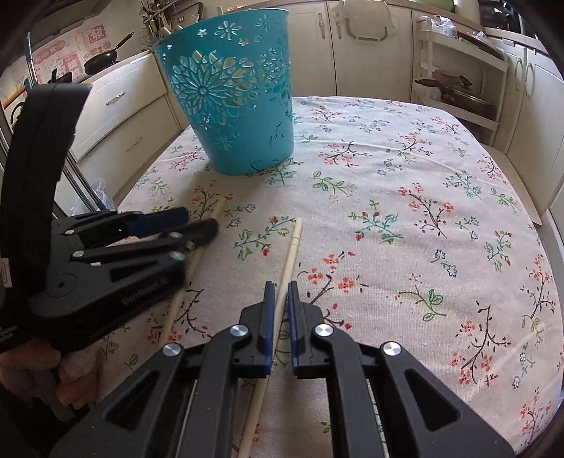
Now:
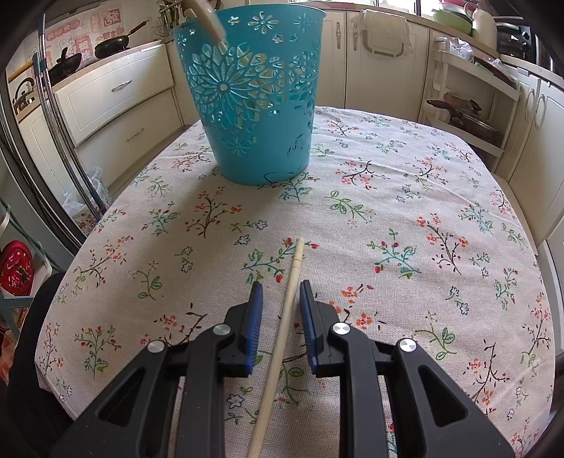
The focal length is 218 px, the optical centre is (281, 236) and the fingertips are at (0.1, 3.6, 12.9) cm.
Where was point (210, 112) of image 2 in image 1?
[195, 114]
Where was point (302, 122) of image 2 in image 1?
[280, 112]
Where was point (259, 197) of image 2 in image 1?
[249, 184]
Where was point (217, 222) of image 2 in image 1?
[211, 210]
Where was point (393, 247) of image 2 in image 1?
[374, 216]
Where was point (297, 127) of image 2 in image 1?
[275, 117]
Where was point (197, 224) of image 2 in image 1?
[194, 214]
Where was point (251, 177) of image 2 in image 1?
[239, 168]
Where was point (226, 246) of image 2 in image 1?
[220, 229]
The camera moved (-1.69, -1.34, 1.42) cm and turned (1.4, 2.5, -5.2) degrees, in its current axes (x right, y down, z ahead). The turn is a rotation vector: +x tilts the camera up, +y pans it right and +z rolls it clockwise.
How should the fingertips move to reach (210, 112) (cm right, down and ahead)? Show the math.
Match in image 1: (195, 114)
Lens distortion: too large to triangulate
Depth by eye ≈ 14.3 cm
Right of the camera ≈ -5.6 cm
Down from the camera ≈ -9.6 cm
From the fingertips = (right, down, depth) - fingertips = (-5.6, -9.6, 14.3) - (0.1, 3.6, 12.9) = (-5.7, -13.2, 1.4) cm
Between the fingers? no
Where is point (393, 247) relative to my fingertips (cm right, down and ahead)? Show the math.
Match in image 1: (374, 216)
Lens distortion: too large to triangulate
Depth by eye ≈ 14.4 cm
Right of the camera ≈ 8.2 cm
Down from the camera ≈ 0.9 cm
From the fingertips = (right, down, depth) - fingertips = (8.2, 0.9, 14.4) - (0.1, 3.6, 12.9) = (8.1, -2.7, 1.5) cm
Between the fingers? no
